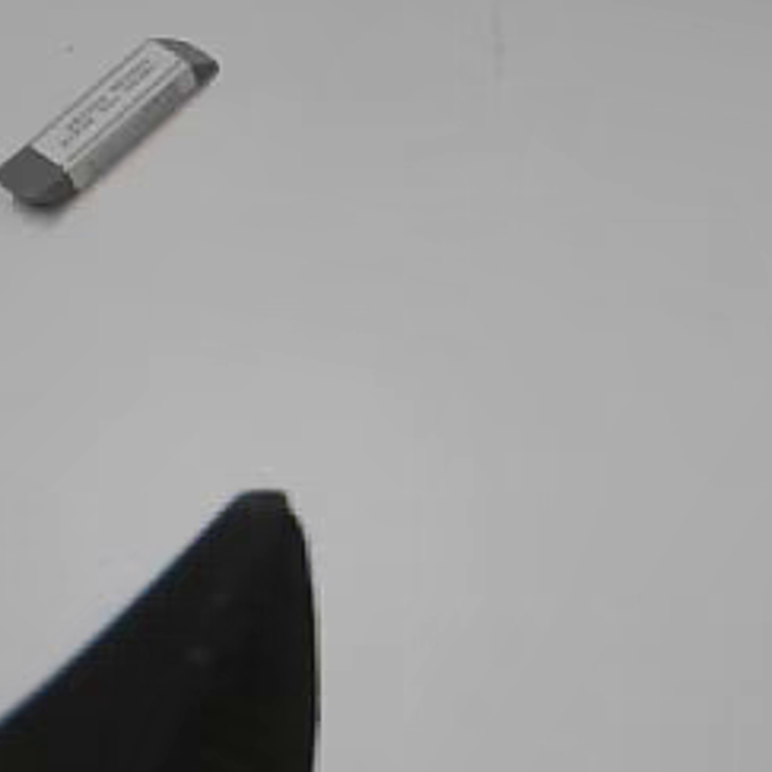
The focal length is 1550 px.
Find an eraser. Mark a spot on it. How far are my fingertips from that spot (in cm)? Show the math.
Where the fingertips would meet: pixel (598, 608), depth ≈ 12.1 cm
Eraser: pixel (166, 71), depth ≈ 41.4 cm
Ahead = object depth - fingertip depth = 41.4 - 12.1 = 29.3 cm
Right of the fingertips ≈ -11.7 cm
Down from the fingertips ≈ -8.1 cm
Distance = √(ahead² + right² + down²) = √(29.3² + (-11.7)² + (-8.1)²) = 32.6 cm
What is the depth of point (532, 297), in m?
0.39
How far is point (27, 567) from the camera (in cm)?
35.1
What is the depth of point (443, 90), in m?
0.42
